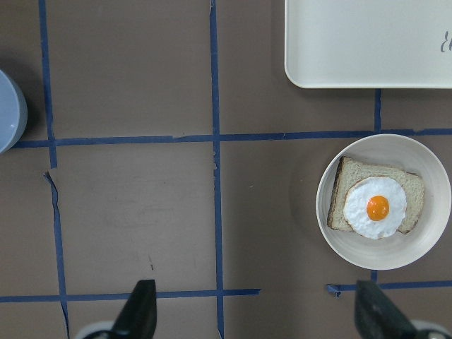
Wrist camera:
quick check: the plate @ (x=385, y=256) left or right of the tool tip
right
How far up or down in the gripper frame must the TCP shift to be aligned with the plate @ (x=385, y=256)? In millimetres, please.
108 down
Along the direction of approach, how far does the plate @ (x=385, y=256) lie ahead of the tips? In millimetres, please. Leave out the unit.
323
